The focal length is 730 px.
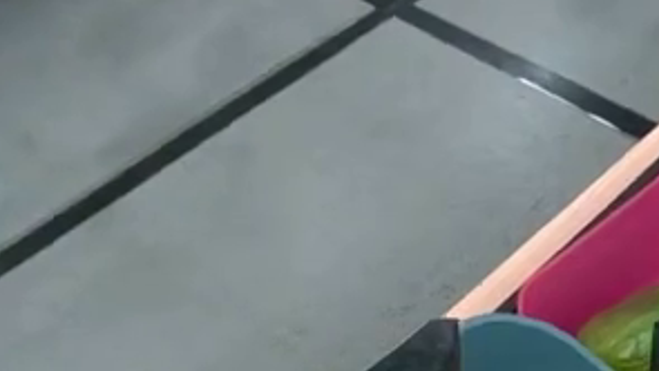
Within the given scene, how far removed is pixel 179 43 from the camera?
2.071 meters

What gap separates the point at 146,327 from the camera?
1428mm

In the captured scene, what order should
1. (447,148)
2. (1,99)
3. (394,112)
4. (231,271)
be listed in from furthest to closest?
(1,99) > (394,112) > (447,148) > (231,271)

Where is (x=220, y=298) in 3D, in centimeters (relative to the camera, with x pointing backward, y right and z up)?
(-143.9, -19.9, -21.6)

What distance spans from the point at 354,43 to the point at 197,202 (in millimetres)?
598

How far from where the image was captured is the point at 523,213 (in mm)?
1405

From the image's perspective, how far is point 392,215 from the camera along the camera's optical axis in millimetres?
1485

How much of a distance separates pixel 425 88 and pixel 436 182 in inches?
12.43

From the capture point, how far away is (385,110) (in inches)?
67.36

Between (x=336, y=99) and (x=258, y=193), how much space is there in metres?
0.321

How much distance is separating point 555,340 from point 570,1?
1.805 m

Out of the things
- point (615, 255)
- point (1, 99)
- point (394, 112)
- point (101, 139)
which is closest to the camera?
point (615, 255)

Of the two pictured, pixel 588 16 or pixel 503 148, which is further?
pixel 588 16

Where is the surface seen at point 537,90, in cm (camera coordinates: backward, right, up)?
(-164.9, 48.3, 22.4)

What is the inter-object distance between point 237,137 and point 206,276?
0.396m

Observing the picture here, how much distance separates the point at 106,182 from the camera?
174.4 centimetres

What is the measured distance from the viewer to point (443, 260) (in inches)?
54.07

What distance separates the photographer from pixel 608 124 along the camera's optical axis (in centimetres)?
152.4

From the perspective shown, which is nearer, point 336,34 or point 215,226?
point 215,226

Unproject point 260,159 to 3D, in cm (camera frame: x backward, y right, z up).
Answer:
(-168.4, -14.3, 5.5)

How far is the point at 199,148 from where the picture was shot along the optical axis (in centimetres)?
175.8

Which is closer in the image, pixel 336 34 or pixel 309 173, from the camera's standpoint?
pixel 309 173

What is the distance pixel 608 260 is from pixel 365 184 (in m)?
1.270
